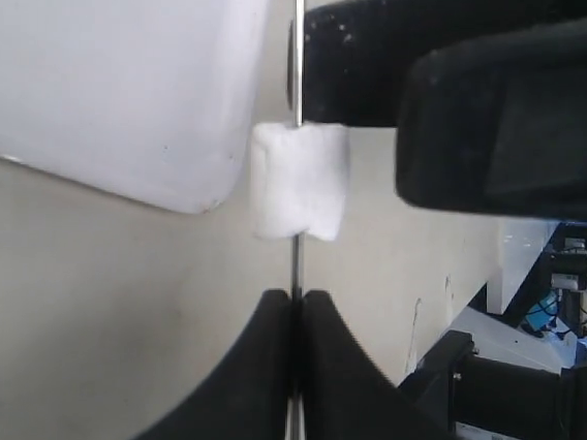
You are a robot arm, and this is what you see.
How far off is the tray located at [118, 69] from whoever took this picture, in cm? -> 18 centimeters.
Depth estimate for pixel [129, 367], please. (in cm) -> 19 centimeters.
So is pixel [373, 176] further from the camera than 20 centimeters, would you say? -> Yes.
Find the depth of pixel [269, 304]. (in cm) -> 11 centimeters.
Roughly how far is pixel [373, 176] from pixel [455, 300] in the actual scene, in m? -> 0.28 meters.
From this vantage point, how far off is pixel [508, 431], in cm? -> 47 centimeters.
